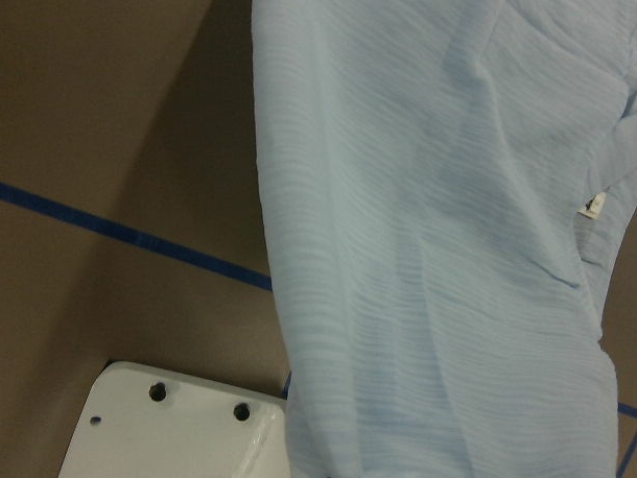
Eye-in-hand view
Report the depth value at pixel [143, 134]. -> I'd say 30.1 centimeters.
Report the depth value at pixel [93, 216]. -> I'd say 29.9 centimeters.
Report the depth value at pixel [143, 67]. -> I'd say 29.3 centimeters.
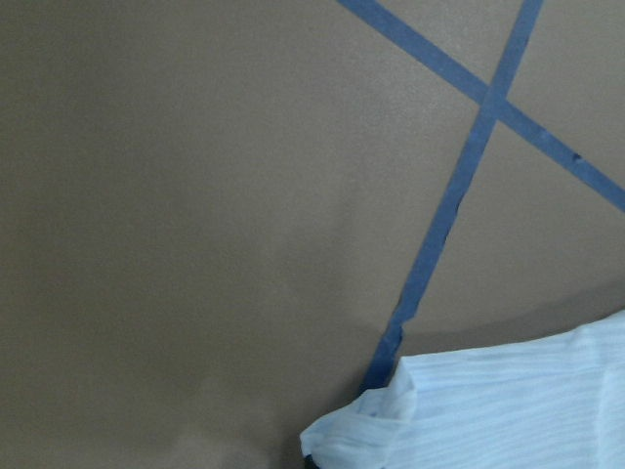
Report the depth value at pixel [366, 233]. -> I'd say 17.3 centimeters.
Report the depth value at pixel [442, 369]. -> I'd say 18.3 centimeters.
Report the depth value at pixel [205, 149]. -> I'd say 15.3 centimeters.
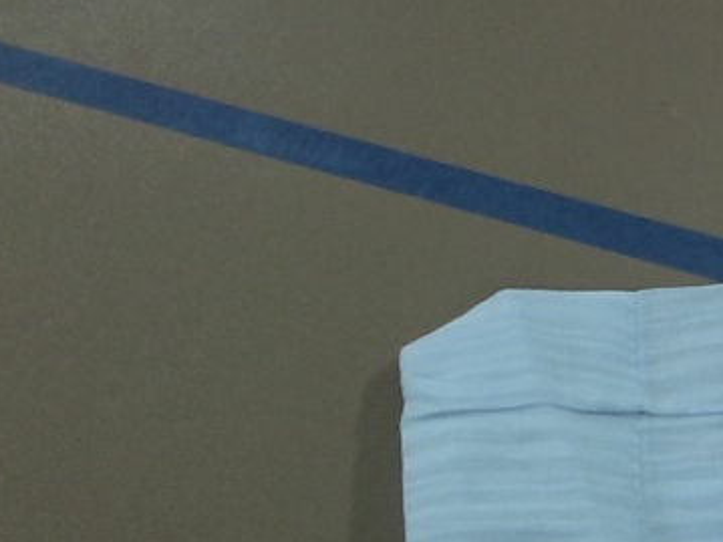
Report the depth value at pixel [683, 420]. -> I'd say 17.9 centimeters.
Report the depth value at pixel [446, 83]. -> I'd say 21.7 centimeters.
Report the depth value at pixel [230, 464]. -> I'd say 18.9 centimeters.
